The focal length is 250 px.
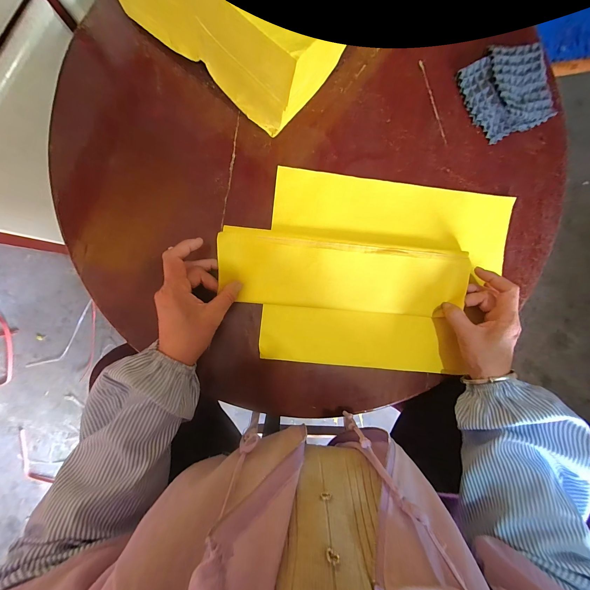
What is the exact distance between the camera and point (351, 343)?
37.7cm

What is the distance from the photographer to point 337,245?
1.153 feet

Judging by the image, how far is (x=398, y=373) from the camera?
1.285 feet

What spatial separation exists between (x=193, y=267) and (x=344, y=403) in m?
0.292

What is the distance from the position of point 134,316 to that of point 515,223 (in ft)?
1.924

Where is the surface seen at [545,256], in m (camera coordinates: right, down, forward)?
(0.392, -0.060, 0.395)

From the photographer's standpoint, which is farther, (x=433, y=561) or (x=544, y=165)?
(x=544, y=165)

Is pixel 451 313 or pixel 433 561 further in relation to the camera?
pixel 451 313

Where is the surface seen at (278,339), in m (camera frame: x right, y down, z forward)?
(-0.023, 0.063, 0.357)

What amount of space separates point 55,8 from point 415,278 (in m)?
0.630

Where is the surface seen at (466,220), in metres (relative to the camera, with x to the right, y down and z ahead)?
(0.260, -0.113, 0.384)

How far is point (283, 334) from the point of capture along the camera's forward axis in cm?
35.7

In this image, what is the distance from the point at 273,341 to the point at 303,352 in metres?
0.047

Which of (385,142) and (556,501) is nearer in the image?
(556,501)

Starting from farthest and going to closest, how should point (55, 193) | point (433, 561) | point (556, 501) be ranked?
1. point (55, 193)
2. point (556, 501)
3. point (433, 561)

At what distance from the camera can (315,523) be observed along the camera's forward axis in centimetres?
20.9

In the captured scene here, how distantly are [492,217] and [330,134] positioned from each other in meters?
0.275

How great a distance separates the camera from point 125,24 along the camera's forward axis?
34.3 cm

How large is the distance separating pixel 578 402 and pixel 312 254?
1.442 meters

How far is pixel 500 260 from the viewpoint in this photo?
38.4 centimetres

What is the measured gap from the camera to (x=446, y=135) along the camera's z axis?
37.7 centimetres

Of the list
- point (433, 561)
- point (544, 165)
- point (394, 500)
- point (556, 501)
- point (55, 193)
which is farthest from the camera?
point (544, 165)

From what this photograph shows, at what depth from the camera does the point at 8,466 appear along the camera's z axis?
822 millimetres
